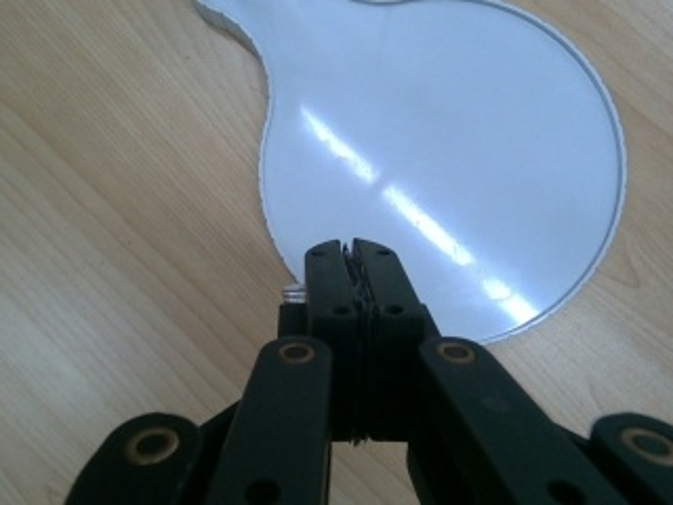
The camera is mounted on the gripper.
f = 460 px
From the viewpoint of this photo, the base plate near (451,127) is 0.222 meters away.
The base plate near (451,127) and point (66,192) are 0.200 meters apart.
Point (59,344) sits 0.231 meters from the camera.
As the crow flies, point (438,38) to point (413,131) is 0.047 meters.
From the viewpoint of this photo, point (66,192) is 0.234 meters away.
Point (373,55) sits 0.224 meters from the camera.
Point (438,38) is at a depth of 0.224 meters.
